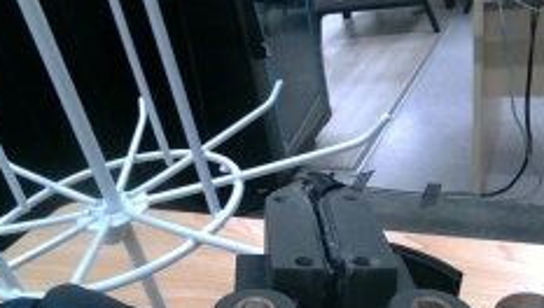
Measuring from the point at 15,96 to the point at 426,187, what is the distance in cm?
122.1

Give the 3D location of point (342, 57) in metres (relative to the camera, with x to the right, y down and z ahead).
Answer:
(0.402, -0.548, 2.976)

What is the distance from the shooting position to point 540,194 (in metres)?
1.508

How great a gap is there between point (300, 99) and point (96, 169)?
68.73 inches

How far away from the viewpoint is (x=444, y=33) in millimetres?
2949

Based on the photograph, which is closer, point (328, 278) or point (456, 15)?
point (328, 278)

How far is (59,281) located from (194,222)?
0.487ft

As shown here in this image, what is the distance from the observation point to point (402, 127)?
6.764 ft

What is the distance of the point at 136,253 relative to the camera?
0.656ft

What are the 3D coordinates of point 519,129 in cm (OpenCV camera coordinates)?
(89.4, -8.6, 184.4)

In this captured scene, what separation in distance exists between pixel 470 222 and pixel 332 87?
4.195 ft

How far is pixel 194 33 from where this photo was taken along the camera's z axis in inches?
53.43

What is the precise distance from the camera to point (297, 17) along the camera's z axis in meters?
1.832

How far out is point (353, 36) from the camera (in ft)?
10.805

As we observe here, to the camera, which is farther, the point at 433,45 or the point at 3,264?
the point at 433,45

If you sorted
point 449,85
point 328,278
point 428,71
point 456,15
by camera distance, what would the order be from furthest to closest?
1. point 456,15
2. point 428,71
3. point 449,85
4. point 328,278

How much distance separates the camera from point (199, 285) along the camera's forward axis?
45.1cm

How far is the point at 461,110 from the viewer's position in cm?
206.8

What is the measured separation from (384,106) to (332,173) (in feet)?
1.832

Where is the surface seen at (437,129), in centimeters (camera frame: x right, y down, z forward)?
(64.2, -9.1, 198.2)

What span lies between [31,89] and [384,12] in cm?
286.6

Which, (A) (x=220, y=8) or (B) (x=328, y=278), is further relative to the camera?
(A) (x=220, y=8)

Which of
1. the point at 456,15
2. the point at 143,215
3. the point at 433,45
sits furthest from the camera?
the point at 456,15
